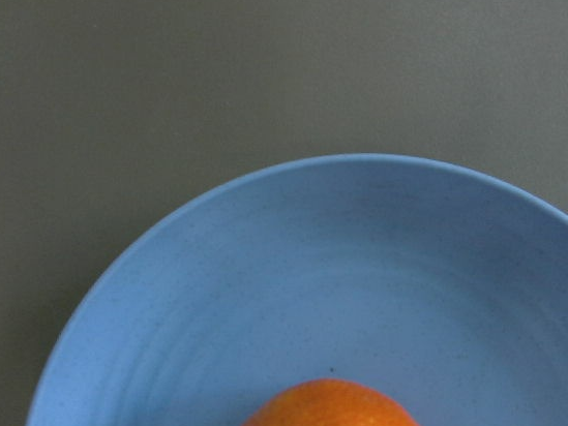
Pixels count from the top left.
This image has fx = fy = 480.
Query: Order the spot at pixel column 243, row 2 and the spot at pixel column 543, row 223 by distance to the camera: which is closest?
Result: spot at pixel column 543, row 223
Query: dist the plate located at column 318, row 246 to the spot at pixel column 564, row 379 (centimeters)? Leave out the unit.
Result: 9.9
Query: Verify: the spot at pixel column 564, row 379 has smaller depth from the camera than the spot at pixel column 247, row 77.
Result: Yes.
Query: Give me the range from the camera to the plate located at column 318, row 246. Measure in centimeters. Leave out the unit.
Result: 18.0
Query: How far do you reckon the spot at pixel column 507, row 346 is from the spot at pixel column 78, row 177 (centimeters)? Leave out the unit.
Result: 18.0
Query: Can you tell how far the spot at pixel column 502, row 151 is from the camera (centimeters)? Leave out the unit.
Result: 18.7
Query: I'd like the distance from the camera to the spot at pixel column 507, row 346. Measure in centimeters. Leave out the unit.
Result: 17.3
Query: Tell me how far it is between the spot at pixel column 247, row 77 and the spot at pixel column 502, row 151. Measure in centimeters. Leave out the unit.
Result: 10.6
